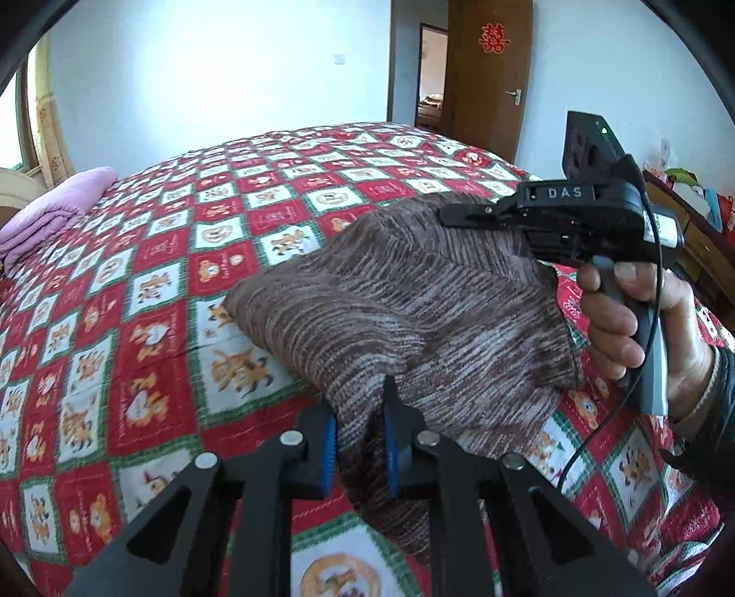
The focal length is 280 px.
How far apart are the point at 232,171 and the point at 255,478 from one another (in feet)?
2.401

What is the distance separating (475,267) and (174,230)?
1.485 feet

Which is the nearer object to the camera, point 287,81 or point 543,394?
point 543,394

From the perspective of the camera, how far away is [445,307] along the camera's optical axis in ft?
0.579

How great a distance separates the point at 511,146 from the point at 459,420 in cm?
261.0

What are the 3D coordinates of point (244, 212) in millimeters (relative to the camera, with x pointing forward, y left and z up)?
(430, 195, 171)

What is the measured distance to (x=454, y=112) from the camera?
221.7cm

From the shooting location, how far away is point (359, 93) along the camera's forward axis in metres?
1.763

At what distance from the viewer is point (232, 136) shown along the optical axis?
1.539m

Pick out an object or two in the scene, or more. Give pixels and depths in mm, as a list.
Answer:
- brown knit (414,312): 176 mm

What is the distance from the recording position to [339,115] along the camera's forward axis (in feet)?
5.999

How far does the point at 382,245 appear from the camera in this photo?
19.8 centimetres

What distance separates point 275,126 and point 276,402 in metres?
2.112

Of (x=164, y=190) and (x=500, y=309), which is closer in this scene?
(x=500, y=309)

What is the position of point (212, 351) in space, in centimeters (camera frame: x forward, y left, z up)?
(23.0, 13.3, -3.5)

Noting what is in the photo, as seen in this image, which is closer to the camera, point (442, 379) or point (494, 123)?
point (442, 379)

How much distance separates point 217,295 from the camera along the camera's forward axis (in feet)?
0.938

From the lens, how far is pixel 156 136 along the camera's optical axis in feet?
3.985
